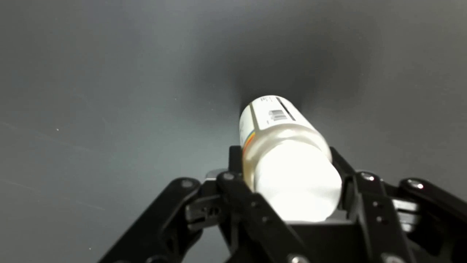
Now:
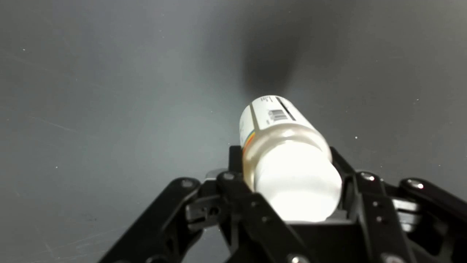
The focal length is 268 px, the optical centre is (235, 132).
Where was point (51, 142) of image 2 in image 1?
[85, 222]
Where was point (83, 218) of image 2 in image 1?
out of view
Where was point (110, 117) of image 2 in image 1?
[150, 195]
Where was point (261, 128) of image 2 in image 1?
moved
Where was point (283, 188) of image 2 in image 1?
moved
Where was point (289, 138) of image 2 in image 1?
moved
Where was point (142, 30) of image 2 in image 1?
[188, 102]
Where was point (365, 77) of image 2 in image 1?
[451, 141]
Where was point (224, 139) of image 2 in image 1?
hidden
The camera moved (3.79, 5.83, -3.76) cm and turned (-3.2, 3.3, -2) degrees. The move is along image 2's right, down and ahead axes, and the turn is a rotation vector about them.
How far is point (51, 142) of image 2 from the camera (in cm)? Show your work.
In image 1: (85, 222)
Lens distortion: small
Without the rotation = (85, 222) rotated by (3.2, -3.3, 2) degrees = (64, 203)
Disparity in y = 203 - 142 = 61 px
Pixels from centre = 203 - 132 = 71 px
Depth = (focal length * move down - pixels from centre * move ahead) / disparity = (268 * 5.83 - 71 * (-3.76)) / 61 = (1562.44 - (-266.96)) / 61 = 1829.4 / 61 = 30.0 cm
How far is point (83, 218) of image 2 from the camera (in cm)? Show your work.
In image 1: out of view, so can't triangulate
Depth: about 34.3 cm
